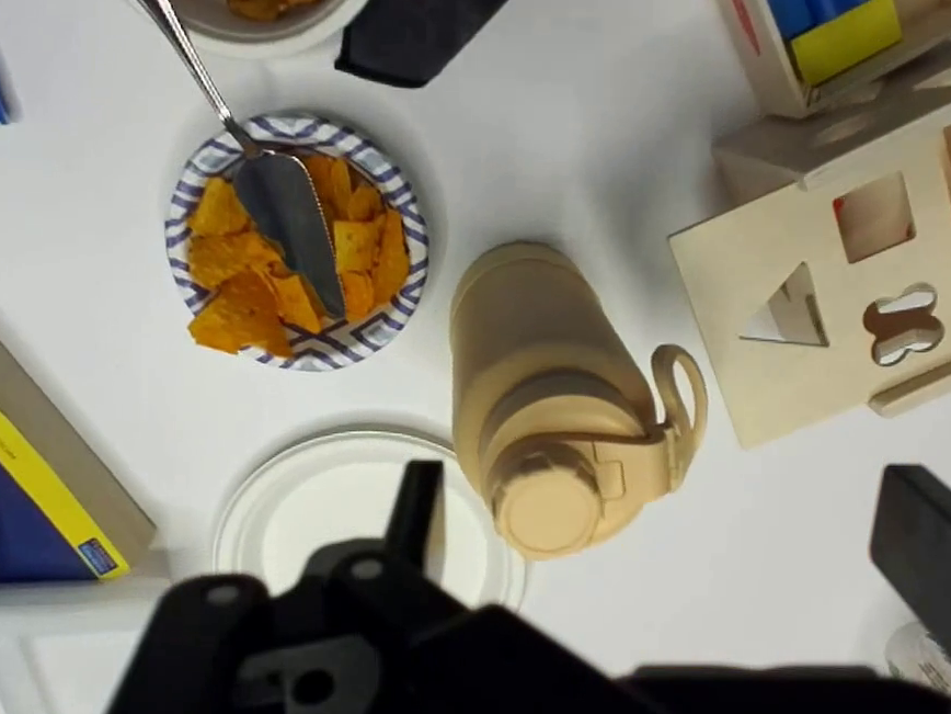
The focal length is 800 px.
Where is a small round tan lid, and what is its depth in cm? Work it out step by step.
Position in the image: (549, 511)
Opposite edges: (535, 449), (558, 555)
Size in the image = sqrt((558 - 535)**2 + (555 - 449)**2) = 108 px
Physical size ~ 4.1 cm
Depth = focal length * physical size / size in the image = 800 * 4.1 / 108 = 30.4 cm
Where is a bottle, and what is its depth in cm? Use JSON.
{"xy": [569, 451], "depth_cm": 29.7}
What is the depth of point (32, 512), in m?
0.516
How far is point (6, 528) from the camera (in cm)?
51.8
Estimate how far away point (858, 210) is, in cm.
42.4
